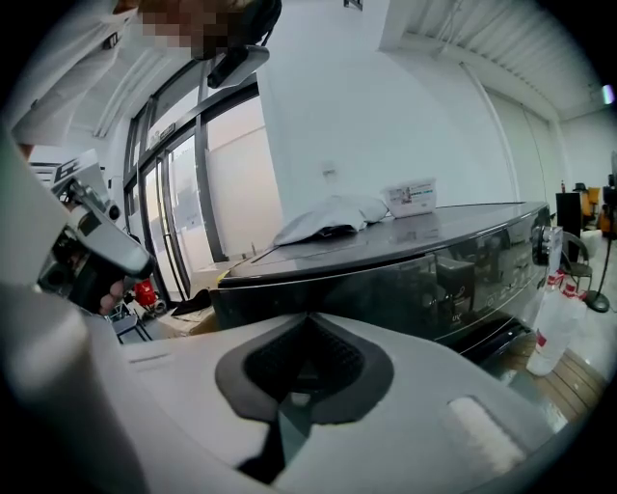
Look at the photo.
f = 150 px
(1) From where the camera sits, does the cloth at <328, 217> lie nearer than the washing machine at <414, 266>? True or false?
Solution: false
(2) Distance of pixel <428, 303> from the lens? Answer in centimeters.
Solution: Estimated at 10 cm.
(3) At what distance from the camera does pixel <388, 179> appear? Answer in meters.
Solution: Approximately 0.85 m.
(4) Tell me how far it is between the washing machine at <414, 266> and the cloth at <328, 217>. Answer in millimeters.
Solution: Roughly 201 mm in a straight line.
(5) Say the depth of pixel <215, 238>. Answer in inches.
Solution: It's 56 in away.
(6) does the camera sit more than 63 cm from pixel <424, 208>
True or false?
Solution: false
